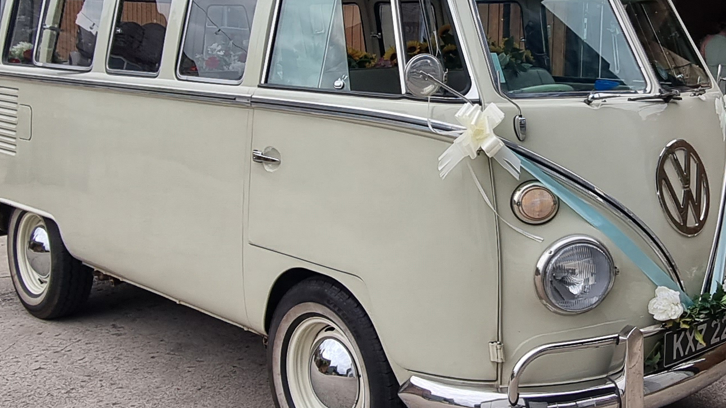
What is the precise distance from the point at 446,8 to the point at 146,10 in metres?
2.04

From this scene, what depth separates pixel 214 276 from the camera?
466cm

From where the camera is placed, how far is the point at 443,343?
142 inches

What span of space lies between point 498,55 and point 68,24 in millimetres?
3118

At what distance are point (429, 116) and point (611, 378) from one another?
1198mm

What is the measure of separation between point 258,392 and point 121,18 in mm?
2158

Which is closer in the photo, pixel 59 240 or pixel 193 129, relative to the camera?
pixel 193 129

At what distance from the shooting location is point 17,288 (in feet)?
21.2

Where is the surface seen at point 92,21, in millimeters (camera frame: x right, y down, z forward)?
(-1534, -1037, 5606)

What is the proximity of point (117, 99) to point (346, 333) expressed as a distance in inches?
82.3

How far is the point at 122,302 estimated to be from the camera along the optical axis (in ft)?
22.0

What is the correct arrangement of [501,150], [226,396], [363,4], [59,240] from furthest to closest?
[59,240]
[226,396]
[363,4]
[501,150]

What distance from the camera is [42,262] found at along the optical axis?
626 cm

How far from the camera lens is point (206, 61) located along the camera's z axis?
187 inches

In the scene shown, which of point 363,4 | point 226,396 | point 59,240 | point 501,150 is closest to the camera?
point 501,150

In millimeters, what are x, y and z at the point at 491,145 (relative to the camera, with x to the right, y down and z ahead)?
(448, -204, 3410)

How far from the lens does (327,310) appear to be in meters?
4.04

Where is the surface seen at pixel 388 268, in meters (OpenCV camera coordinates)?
(0.10, 0.24, 3.72)

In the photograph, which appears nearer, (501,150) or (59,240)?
(501,150)

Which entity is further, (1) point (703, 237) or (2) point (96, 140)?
(2) point (96, 140)

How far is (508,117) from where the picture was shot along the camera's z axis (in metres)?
3.53

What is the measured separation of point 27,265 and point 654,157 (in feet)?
14.0

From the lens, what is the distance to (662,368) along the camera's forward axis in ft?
12.5
